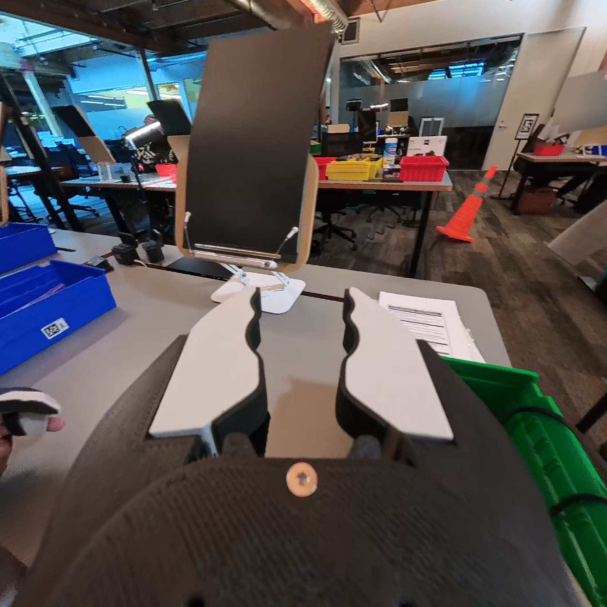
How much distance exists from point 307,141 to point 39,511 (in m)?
0.662

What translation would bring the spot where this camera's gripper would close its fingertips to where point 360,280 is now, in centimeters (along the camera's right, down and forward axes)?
(16.3, -5.9, 58.5)

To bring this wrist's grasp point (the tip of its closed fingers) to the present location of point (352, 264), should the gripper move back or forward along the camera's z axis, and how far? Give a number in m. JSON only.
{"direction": "forward", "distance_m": 2.257}

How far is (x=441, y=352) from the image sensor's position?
489 mm

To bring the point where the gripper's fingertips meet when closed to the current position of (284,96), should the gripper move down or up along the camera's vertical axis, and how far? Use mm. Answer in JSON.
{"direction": "up", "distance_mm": 395}

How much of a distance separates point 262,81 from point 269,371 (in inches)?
22.67

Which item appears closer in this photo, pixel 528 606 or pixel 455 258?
pixel 528 606

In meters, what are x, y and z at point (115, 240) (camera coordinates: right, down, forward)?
(-0.797, -0.267, 1.079)

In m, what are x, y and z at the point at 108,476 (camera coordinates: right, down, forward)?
(-0.041, 0.036, 0.054)

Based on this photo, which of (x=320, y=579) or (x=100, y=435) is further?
(x=100, y=435)

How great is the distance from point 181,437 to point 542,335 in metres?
2.082

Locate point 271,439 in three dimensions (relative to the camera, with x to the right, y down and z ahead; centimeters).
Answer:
(-4.6, 19.6, 36.6)

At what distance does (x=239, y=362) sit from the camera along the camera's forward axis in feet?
0.269

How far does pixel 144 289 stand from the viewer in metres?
0.731

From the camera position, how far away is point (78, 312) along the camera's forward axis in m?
0.580

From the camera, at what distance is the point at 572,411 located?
1.137 m

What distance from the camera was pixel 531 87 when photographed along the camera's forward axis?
496.6cm

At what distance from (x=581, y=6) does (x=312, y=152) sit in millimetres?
5165

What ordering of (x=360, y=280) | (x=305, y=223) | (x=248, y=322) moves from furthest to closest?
1. (x=360, y=280)
2. (x=305, y=223)
3. (x=248, y=322)

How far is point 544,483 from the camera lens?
10.61 inches

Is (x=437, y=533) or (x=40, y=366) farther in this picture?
(x=40, y=366)

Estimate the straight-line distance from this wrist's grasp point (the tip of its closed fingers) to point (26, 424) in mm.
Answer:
404

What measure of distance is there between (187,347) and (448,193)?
555.3 cm

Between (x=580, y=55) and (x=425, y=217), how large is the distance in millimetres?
5931

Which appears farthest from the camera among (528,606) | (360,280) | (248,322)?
(360,280)

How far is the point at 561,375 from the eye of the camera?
4.243ft

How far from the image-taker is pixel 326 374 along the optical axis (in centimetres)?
45.8
